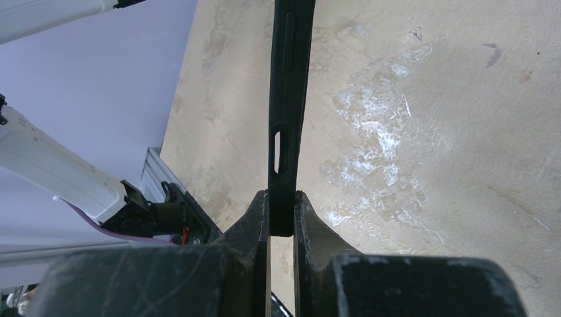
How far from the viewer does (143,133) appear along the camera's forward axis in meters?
0.76

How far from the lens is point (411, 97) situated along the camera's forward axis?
270 mm

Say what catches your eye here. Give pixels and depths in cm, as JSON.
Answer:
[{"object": "black phone case", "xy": [288, 99], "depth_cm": 10.4}]

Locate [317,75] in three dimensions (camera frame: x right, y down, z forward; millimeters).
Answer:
(40, -109, 359)

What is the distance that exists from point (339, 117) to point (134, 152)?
0.64 m

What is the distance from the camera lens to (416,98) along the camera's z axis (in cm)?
26.6

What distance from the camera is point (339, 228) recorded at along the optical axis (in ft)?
1.03

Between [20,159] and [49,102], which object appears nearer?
[20,159]

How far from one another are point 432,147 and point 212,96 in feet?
1.38

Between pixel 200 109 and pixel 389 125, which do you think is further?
pixel 200 109

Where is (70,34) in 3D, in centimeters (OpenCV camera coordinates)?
(-44.5, -26.6, 58.6)

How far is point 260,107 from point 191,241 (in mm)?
291

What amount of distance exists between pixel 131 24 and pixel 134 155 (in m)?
0.32

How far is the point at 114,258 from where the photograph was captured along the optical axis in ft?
0.11

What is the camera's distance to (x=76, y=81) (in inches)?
24.54

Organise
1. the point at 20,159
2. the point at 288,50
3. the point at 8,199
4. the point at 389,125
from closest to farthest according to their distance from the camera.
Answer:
the point at 288,50, the point at 389,125, the point at 20,159, the point at 8,199

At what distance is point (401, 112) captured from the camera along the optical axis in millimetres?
276

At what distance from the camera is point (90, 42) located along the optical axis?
612 millimetres
